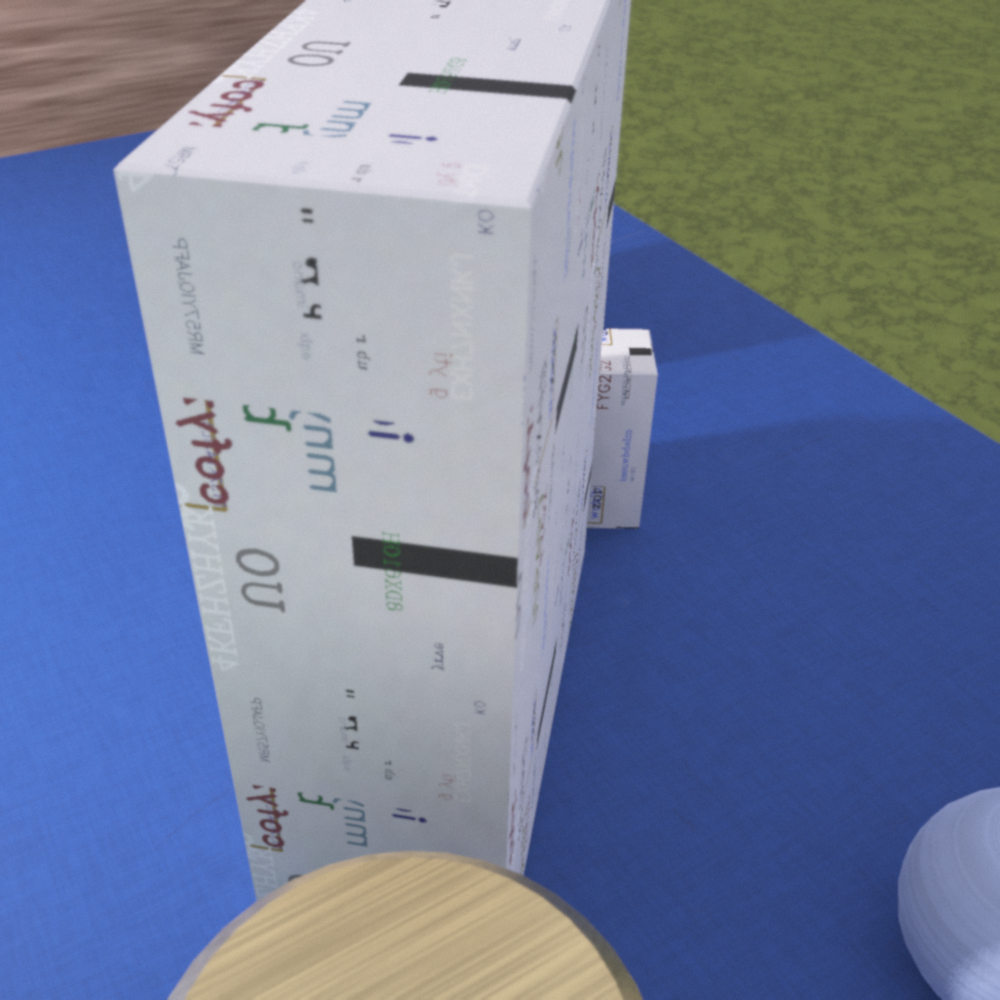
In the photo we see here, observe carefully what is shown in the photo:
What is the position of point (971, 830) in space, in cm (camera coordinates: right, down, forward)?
(10.7, 7.5, 26.2)

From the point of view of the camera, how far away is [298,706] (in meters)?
0.230

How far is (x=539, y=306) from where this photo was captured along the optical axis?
0.181m

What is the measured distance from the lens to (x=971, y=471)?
457 mm

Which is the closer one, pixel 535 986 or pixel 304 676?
pixel 535 986

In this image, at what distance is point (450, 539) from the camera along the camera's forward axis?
0.643 feet

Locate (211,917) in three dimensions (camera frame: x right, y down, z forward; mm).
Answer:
(-74, 108, 297)

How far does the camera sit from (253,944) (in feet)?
0.567

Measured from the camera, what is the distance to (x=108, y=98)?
0.703 meters

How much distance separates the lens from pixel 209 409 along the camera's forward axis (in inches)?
7.41

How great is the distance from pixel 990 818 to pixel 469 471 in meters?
0.159

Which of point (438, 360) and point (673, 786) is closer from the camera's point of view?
point (438, 360)

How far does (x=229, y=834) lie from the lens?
0.317 m

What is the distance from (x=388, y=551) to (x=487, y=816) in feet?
0.237

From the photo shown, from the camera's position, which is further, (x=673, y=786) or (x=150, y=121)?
(x=150, y=121)

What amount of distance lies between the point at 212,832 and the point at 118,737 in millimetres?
48

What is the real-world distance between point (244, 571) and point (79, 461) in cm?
27.0

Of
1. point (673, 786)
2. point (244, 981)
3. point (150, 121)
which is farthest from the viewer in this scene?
point (150, 121)

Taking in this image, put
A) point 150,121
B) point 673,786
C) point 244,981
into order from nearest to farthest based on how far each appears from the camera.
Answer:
point 244,981 → point 673,786 → point 150,121

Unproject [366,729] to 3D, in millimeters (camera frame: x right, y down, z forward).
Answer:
(-27, 46, 231)

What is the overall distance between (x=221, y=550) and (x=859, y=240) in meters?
2.257

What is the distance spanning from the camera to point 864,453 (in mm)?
465

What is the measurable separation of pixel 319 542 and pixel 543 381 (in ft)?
0.158
